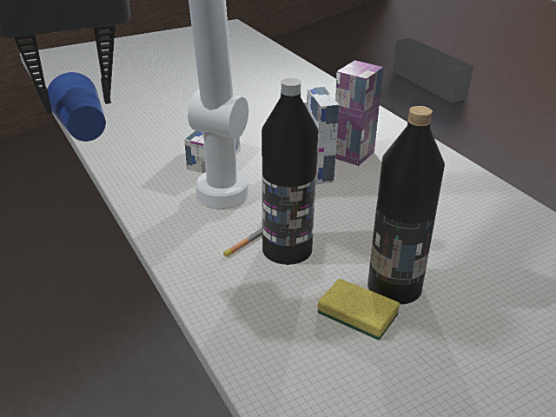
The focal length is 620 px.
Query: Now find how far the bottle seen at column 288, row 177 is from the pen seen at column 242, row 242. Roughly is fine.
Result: 0.19 meters
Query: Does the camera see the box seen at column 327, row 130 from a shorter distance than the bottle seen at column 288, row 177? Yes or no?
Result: No
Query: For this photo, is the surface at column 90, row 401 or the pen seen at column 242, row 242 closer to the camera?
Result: The pen seen at column 242, row 242
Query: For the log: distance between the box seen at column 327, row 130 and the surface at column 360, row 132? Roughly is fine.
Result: 0.11 meters
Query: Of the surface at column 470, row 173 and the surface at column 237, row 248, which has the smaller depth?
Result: The surface at column 237, row 248
